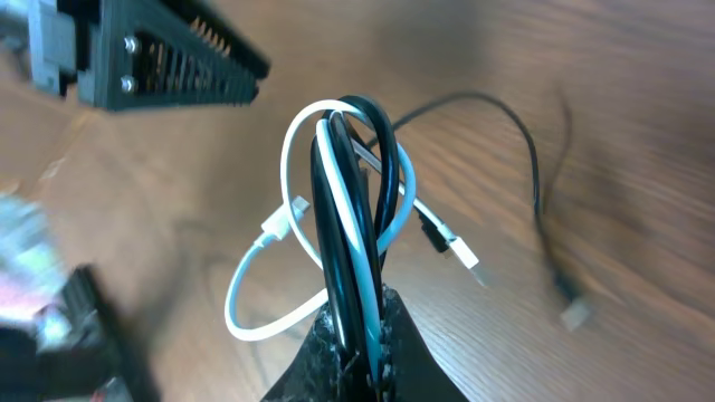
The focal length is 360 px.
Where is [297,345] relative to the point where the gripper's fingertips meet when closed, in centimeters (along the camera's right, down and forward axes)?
(-5.7, 11.3, 27.1)

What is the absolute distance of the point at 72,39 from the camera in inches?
6.75

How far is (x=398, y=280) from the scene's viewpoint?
13.20 inches

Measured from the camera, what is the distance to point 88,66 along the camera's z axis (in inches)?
7.14

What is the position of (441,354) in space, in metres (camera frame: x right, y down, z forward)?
(0.072, 0.128, 0.298)

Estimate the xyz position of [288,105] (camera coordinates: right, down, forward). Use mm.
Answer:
(-87, -125, 482)

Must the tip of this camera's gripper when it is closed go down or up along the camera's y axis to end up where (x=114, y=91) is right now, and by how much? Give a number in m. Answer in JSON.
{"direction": "up", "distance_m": 0.090}

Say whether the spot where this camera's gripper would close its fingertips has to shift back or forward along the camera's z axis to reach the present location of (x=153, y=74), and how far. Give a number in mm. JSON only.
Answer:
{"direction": "forward", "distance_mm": 94}

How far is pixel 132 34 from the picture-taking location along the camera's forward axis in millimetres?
174

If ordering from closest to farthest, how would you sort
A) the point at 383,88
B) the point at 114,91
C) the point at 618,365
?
the point at 114,91
the point at 618,365
the point at 383,88

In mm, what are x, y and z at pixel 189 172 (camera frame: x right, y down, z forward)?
(-249, -41, 546)

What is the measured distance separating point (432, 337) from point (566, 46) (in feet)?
0.939

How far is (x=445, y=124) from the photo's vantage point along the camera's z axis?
0.361 meters

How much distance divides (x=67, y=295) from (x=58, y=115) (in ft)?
1.410

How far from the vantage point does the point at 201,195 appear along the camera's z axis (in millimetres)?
514

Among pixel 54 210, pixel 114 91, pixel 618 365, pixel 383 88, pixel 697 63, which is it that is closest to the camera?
pixel 114 91

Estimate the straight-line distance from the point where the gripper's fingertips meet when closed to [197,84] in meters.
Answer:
0.168

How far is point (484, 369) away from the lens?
0.280 meters

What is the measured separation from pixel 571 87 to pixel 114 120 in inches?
31.20

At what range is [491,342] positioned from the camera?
0.283 meters

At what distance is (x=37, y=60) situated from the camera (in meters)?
0.172

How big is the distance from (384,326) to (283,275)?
1.106 ft

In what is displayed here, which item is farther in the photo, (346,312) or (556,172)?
(556,172)

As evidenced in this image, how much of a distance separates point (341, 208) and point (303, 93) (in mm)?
421

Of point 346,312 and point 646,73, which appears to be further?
point 646,73

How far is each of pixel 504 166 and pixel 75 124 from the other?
2.971ft

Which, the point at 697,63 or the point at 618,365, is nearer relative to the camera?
the point at 618,365
